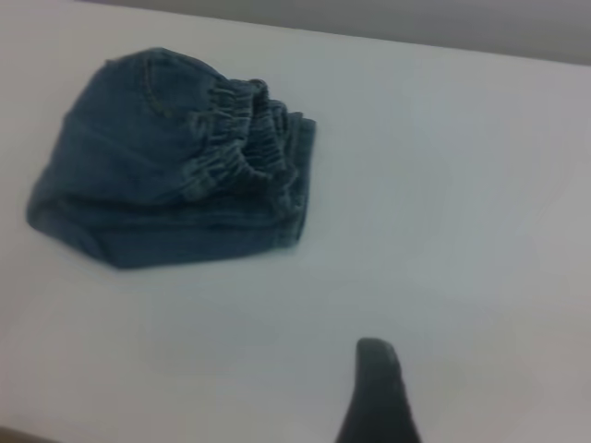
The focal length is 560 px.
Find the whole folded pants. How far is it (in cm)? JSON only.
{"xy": [158, 175], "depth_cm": 53.2}
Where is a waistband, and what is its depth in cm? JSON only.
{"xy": [240, 129], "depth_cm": 54.2}
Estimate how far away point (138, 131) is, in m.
0.555
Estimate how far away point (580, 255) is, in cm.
54.1
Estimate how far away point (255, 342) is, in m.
0.490
